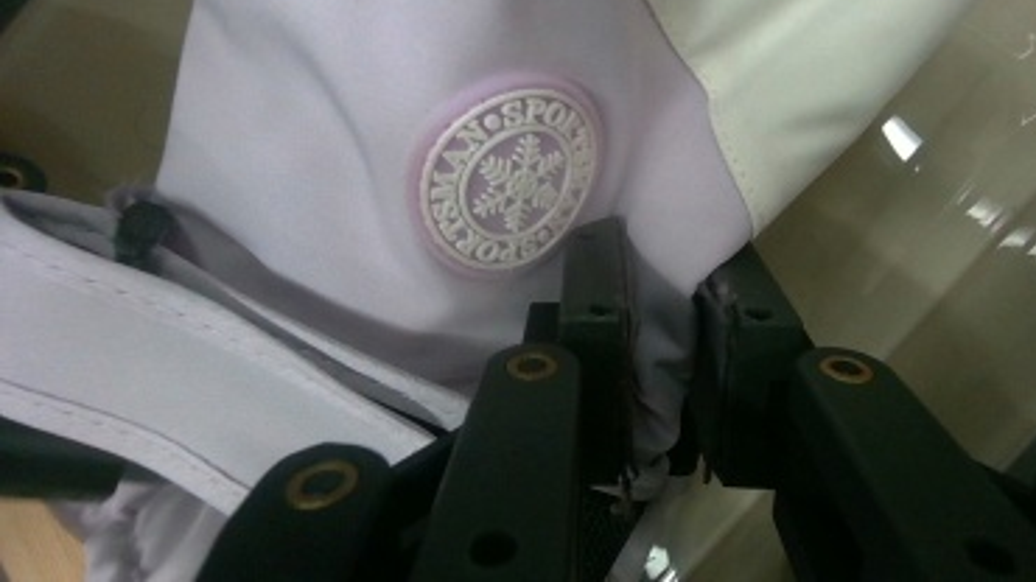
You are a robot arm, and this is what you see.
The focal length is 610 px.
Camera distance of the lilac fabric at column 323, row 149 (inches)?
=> Approximately 3 inches
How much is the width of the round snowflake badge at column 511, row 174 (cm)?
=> Approximately 2 centimeters
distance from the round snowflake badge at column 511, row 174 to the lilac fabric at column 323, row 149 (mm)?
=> Approximately 25 millimeters
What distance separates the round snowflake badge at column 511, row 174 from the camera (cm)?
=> Approximately 8 centimeters
